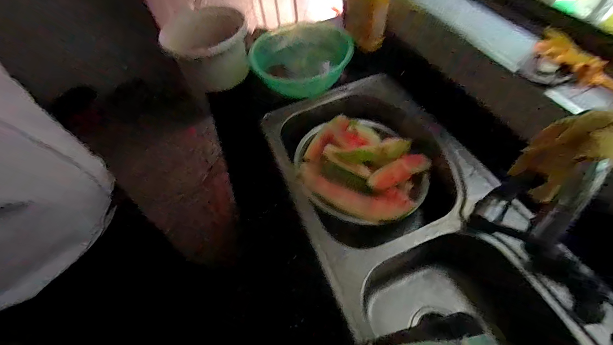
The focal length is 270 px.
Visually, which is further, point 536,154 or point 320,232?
point 320,232

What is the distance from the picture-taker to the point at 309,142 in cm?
79.2

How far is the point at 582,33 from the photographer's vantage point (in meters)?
0.622

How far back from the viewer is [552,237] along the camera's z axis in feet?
0.905

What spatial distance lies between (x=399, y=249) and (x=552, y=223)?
0.985 feet

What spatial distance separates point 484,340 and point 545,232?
22.4 centimetres

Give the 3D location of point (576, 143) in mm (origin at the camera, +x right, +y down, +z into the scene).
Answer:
(277, -29, 275)

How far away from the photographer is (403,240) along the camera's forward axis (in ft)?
1.810

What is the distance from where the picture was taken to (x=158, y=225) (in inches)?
22.27

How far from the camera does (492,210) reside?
494 millimetres

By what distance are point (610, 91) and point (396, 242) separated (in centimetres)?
44.6

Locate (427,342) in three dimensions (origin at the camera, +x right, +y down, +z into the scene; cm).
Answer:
(18.5, 25.9, 41.1)

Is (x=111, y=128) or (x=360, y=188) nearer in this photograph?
(x=360, y=188)

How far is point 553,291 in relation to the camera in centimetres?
48.2

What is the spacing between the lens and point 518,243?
0.531 m

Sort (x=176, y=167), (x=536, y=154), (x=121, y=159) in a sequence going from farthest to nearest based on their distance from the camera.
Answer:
(x=176, y=167) > (x=121, y=159) > (x=536, y=154)

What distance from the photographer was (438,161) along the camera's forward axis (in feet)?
2.363

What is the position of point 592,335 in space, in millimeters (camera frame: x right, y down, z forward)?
(466, 265, 438)

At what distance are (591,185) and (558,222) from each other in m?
0.044

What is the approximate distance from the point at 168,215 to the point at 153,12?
1245 mm

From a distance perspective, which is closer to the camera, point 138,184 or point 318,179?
point 138,184

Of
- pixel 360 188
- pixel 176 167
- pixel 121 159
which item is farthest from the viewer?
pixel 360 188

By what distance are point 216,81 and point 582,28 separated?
94.8cm
